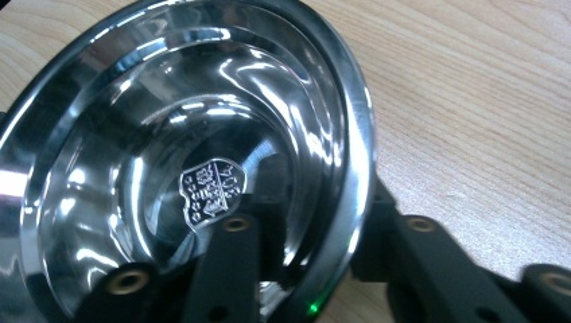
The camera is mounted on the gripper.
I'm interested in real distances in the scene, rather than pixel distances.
**Question:** Measure the spot at <233, 57> to the spot at <55, 187>, straight line. Tell me briefly.
**Answer:** It's about 7.7 centimetres.

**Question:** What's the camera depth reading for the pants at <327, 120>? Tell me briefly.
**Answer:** I can't spot any pants.

**Question:** Is the spot at <152, 132> in front of the spot at <19, 156>, as seen from the camera?
**Answer:** Nope.

**Question:** Give the depth of the bowl at <202, 135> relative to the camera. Tell me briefly.
**Answer:** I'd estimate 11.9 centimetres.

